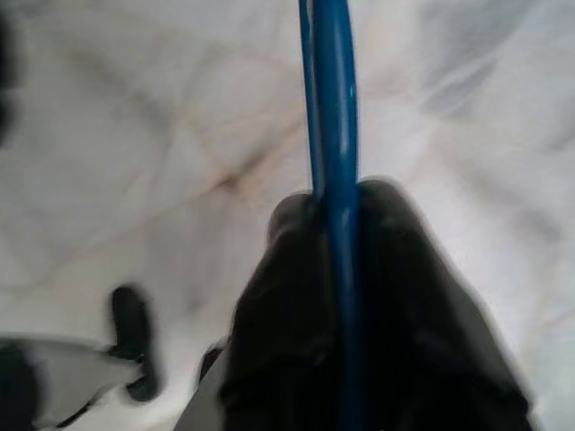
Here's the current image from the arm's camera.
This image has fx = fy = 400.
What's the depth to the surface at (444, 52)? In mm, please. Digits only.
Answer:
720
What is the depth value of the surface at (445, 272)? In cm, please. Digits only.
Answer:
6.6
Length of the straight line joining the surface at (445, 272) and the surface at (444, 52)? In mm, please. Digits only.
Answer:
767
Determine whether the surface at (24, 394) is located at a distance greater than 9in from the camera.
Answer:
Yes
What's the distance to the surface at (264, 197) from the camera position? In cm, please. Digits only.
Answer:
67.5
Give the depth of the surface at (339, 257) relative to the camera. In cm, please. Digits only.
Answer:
7.5
